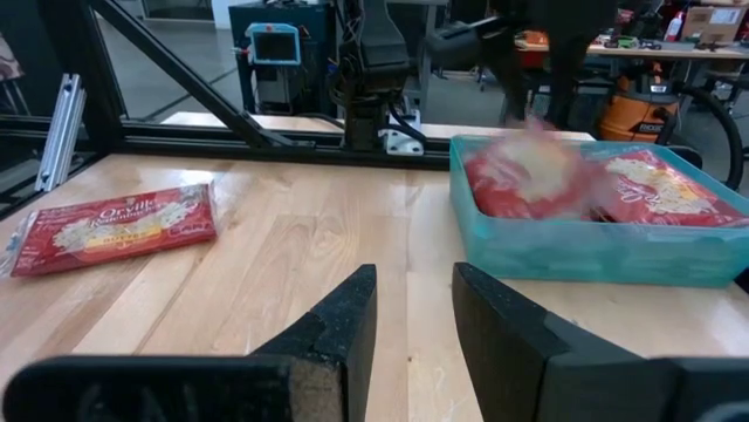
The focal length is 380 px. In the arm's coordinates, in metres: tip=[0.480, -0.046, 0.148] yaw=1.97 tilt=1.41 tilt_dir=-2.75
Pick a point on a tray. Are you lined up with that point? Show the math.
Tray: pixel (585, 253)
Going straight down, the gripper lands: below the picture
Offset right in the picture ≈ 0.168 m
Offset up in the picture ≈ 0.169 m
Picture right, in the arm's axes = (cos(yaw), sin(yaw)) = (cos(1.97), sin(1.97)) = (-0.389, 0.921)
Picture up, in the arm's axes = (-sin(yaw), cos(yaw)) = (-0.921, -0.389)
Move = offset right × picture right + offset up × picture up = 0.168 × (-0.389, 0.921) + 0.169 × (-0.921, -0.389) = (-0.221, 0.089) m
Goal = tip + move = (0.480, -0.046) + (-0.221, 0.089) = (0.259, 0.043) m
Length of the move = √((-0.221)² + 0.089²) = 0.238 m
Lined up (within 0.02 m)? 0.238 ≥ 0.02, so no
